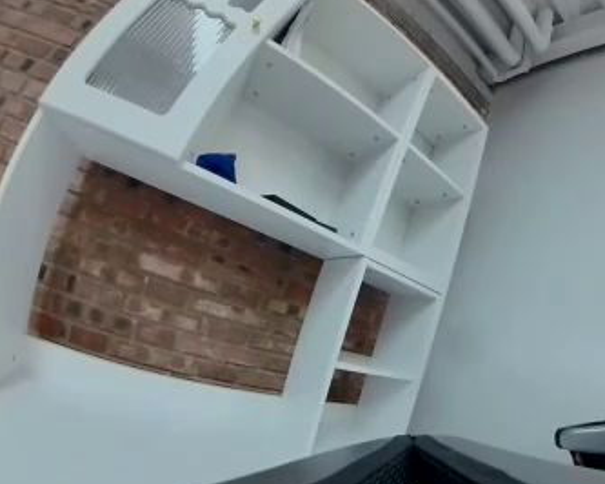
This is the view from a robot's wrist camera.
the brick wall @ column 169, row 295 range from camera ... 74.5 cm
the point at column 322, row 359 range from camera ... 59.2 cm
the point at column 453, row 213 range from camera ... 76.5 cm
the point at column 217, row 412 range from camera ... 66.2 cm
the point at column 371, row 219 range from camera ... 62.4 cm
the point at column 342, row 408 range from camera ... 77.8 cm
